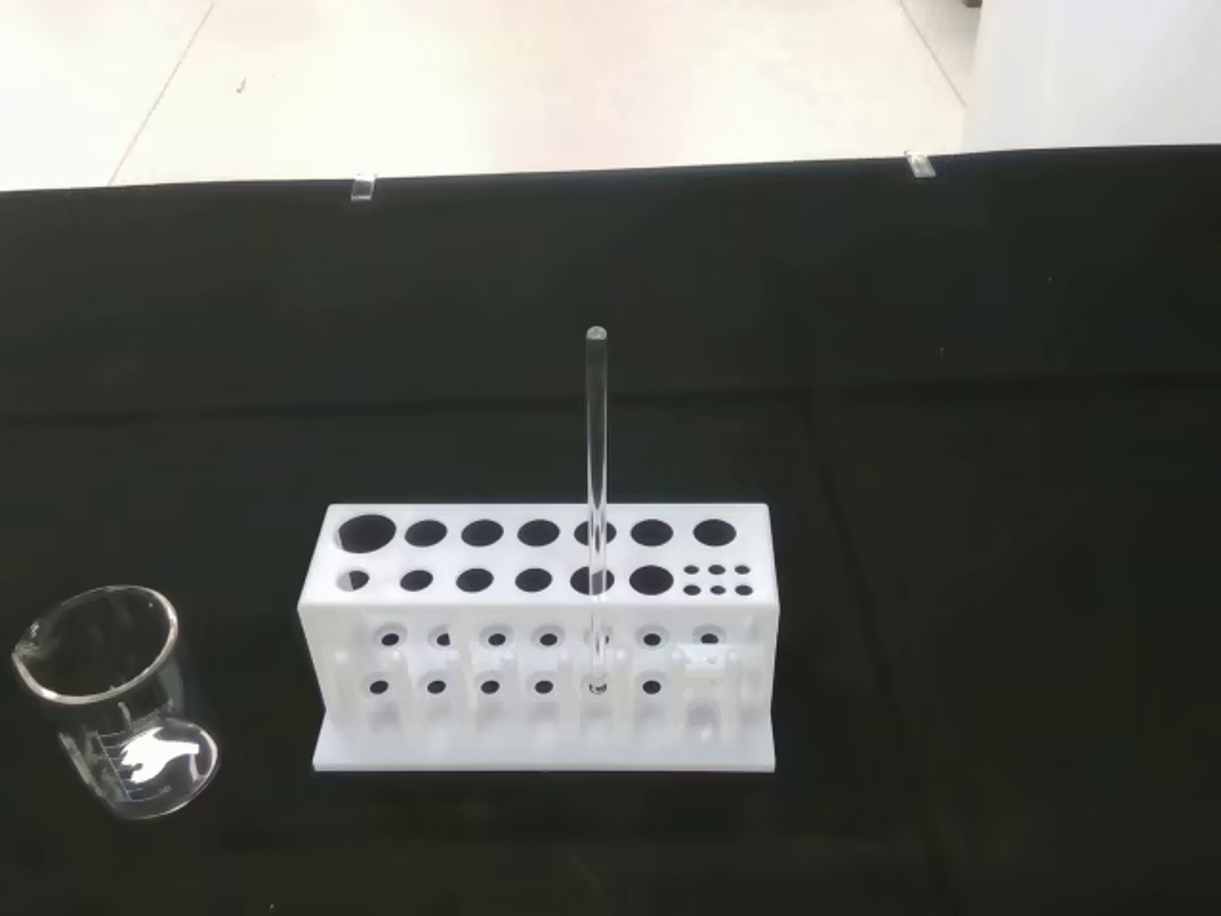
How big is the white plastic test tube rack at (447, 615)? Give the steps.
True size: about 22.7 cm
Opposite edges: (306, 637), (775, 637)
Size in pixels = 775 - 306 = 469 px
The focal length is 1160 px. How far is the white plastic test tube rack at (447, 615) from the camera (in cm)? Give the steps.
Depth = focal length * true size / size in pixels = 1160 * 22.7 / 469 = 56.1 cm
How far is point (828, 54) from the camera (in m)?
2.948
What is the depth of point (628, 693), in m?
0.575
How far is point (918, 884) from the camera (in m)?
0.536
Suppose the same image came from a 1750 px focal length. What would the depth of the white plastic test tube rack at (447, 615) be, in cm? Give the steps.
Depth = focal length * true size / size in pixels = 1750 * 22.7 / 469 = 84.7 cm
